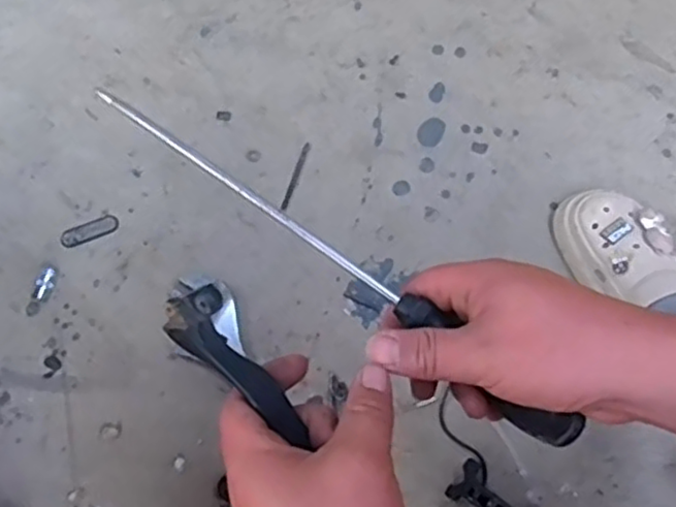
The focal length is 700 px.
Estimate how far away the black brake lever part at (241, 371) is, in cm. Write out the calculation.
Endpoints: (189, 289), (292, 447)
Real size: about 9.1 cm
Size in pixels = sqrt((292 - 189)^2 + (447 - 289)^2) = 189 px
Distance = focal length * real size / size in pixels = 700 * 9.1 / 189 = 33.7 cm
